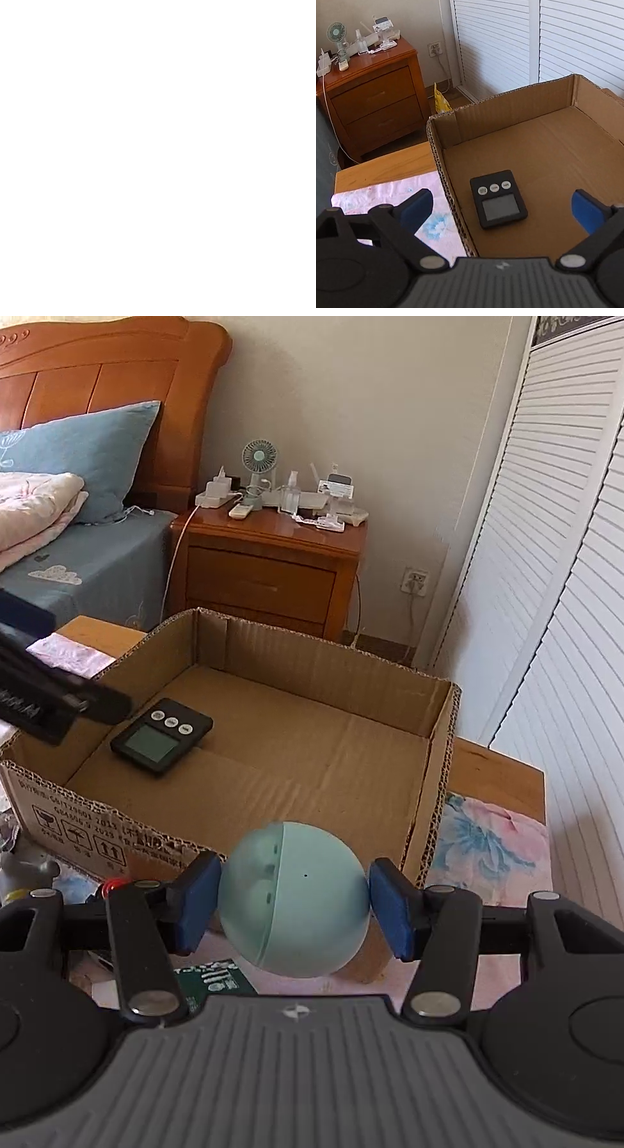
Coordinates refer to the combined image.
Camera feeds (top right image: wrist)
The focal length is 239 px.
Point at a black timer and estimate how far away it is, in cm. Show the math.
Position in the image: (498, 199)
Endpoints: (475, 204), (519, 193)
Size in the image = √((519 - 475)² + (204 - 193)²) = 45 px
Real size ≈ 5.1 cm
Depth = focal length × real size / size in the image = 239 × 5.1 / 45 = 27.1 cm
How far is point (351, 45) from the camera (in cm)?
94.7
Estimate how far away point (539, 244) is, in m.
0.227
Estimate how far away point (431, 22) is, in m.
1.264
